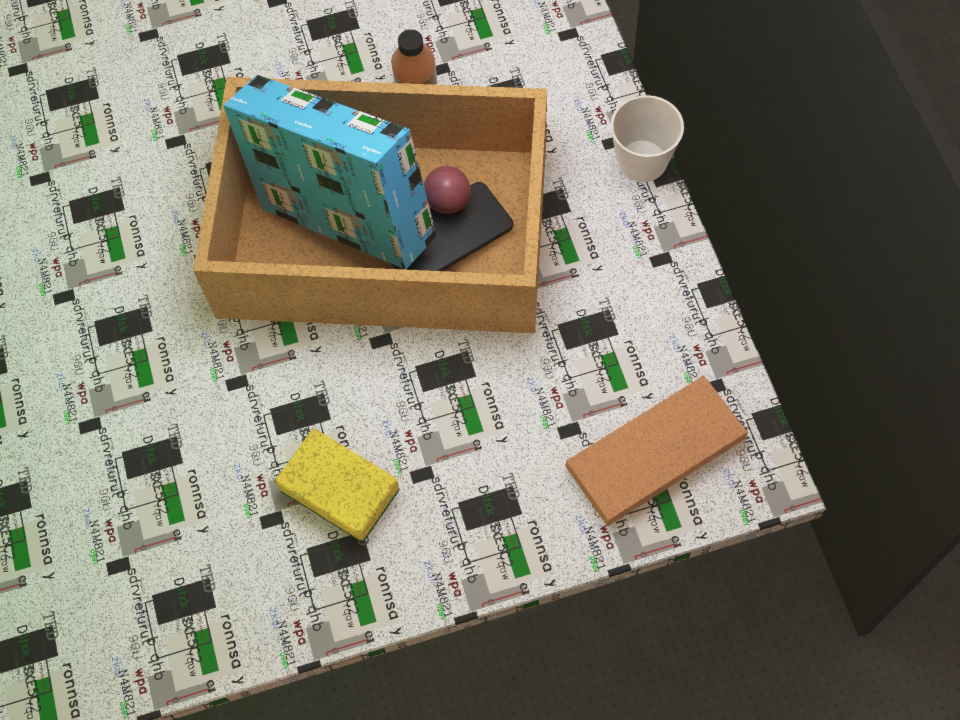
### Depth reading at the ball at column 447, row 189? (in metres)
Roughly 1.60 meters

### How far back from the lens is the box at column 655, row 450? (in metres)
Roughly 1.52 meters

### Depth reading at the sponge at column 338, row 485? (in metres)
Roughly 1.50 meters

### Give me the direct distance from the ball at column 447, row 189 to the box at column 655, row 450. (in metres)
Roughly 0.39 meters

